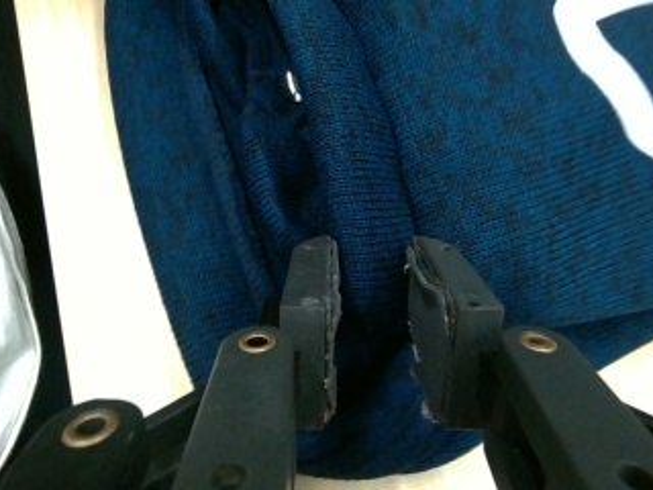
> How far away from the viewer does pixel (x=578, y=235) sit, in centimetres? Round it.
12 cm from the camera.
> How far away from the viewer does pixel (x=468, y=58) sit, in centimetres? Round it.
14 cm from the camera.
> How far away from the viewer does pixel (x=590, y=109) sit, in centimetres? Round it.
14 cm from the camera.
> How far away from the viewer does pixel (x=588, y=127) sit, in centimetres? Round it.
14 cm from the camera.
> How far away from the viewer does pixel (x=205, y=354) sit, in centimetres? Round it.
11 cm from the camera.
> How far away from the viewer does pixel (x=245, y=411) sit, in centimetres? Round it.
5 cm from the camera.
